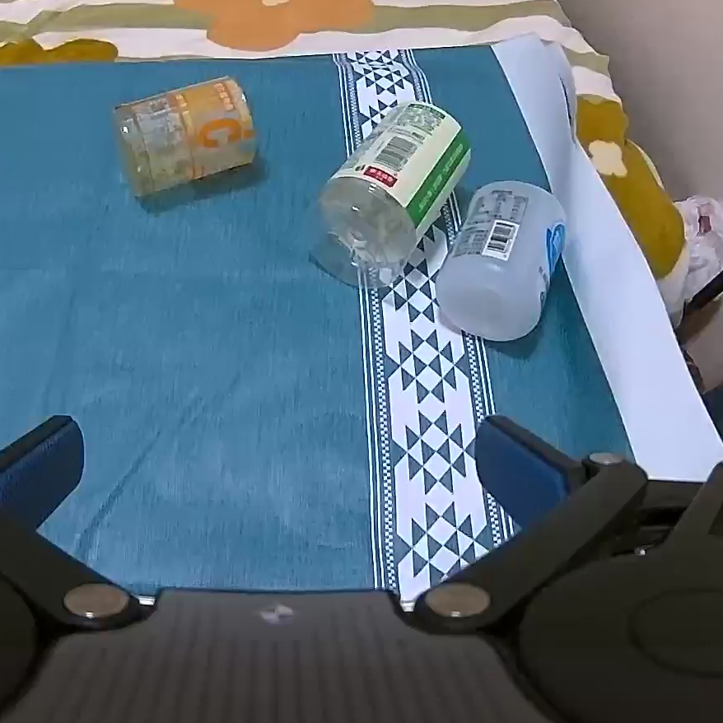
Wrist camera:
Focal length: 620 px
Operator: Would swinging the camera left bring the blue cloth at (142, 331) closer to the middle of the image?
Robot: yes
Operator: If you faced the camera, which of your ears, right or left, would be nearer to the frosted white cup at (505, 261)?
Robot: left
Operator: If a cursor moved straight across the picture from right to left, would it pass the green-labelled cup at (394, 195) before the yellow-orange labelled cup at (188, 137)?
Robot: yes
Operator: With col = int(2 * x / width), which index would the blue cloth at (142, 331) get, column 0 or column 1?
Robot: column 0
Operator: Once the photo is flipped top to bottom, which side of the frame holds the frosted white cup at (505, 261), left or right?
Robot: right
